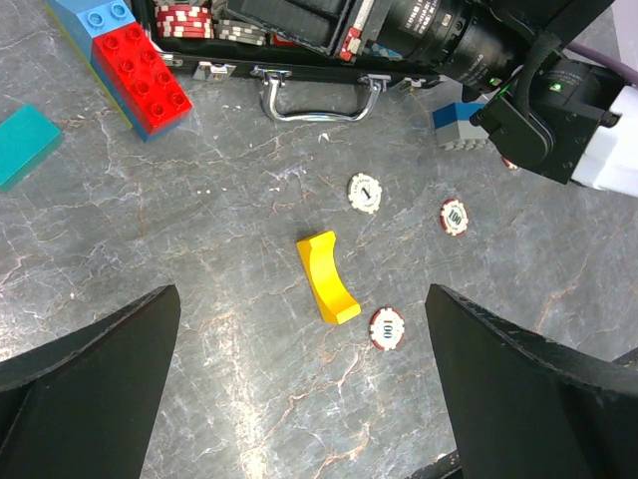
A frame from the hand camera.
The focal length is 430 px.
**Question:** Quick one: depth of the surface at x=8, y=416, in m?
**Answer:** around 0.062 meters

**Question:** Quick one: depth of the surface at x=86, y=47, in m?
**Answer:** around 0.281 meters

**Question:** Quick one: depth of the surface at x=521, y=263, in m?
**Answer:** around 0.526 meters

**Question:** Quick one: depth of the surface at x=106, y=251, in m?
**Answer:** around 0.299 meters

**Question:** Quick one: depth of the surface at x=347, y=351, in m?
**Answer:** around 0.391 meters

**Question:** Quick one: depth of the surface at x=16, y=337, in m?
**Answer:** around 0.268 meters

